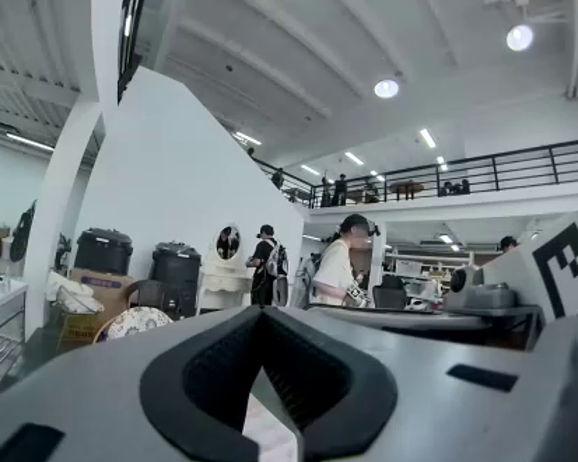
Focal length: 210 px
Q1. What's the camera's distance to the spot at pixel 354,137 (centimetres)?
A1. 648 cm

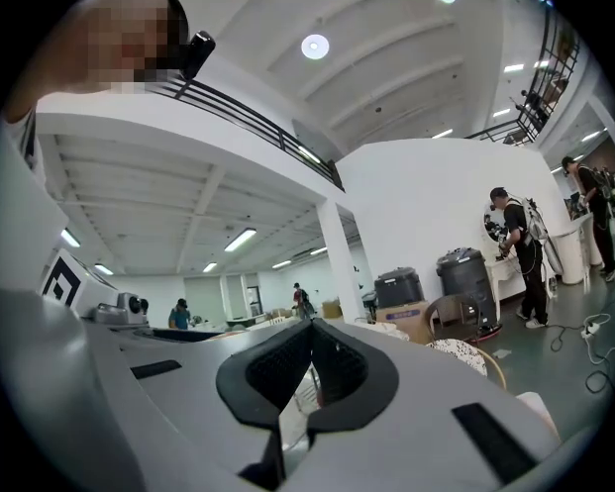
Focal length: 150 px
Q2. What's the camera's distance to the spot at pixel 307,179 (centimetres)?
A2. 181 cm

